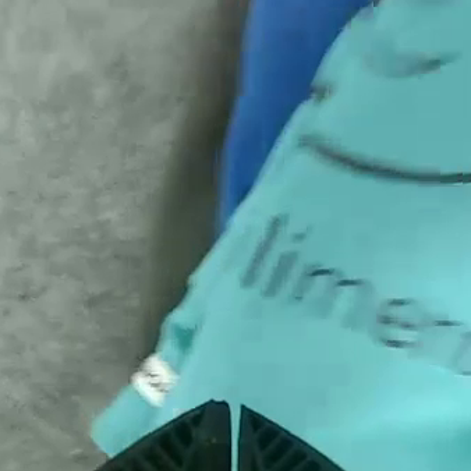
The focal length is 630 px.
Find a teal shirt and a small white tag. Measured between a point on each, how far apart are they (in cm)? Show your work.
Teal shirt: at (452, 287), depth: about 17.0 cm
Small white tag: at (155, 378), depth: about 17.6 cm
Difference in the image plane: about 8.5 cm
Depth difference = 17.6 - 17.0 = 0.6 cm
Straight-line distance = sqrt(difference in the image plane^2 + depth difference^2) = sqrt(8.5^2 + 0.6^2) = 8.5 cm
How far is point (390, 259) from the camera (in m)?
0.169
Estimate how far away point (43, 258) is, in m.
0.202
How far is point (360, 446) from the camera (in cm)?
17.6
